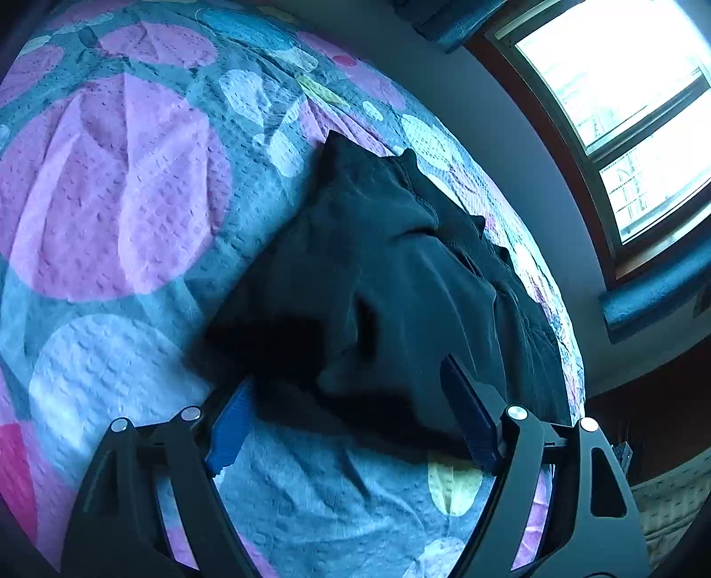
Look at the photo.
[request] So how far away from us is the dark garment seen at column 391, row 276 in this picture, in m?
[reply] About 0.146m from the camera.
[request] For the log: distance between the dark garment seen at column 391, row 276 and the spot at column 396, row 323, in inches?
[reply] Straight line: 1.1in.
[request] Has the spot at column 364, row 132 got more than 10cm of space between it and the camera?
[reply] Yes.
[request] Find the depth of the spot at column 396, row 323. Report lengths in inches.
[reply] It's about 5.1in away.
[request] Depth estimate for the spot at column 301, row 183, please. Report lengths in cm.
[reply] Somewhere near 18.0cm.
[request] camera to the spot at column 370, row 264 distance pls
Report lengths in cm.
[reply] Looks like 13.8cm.
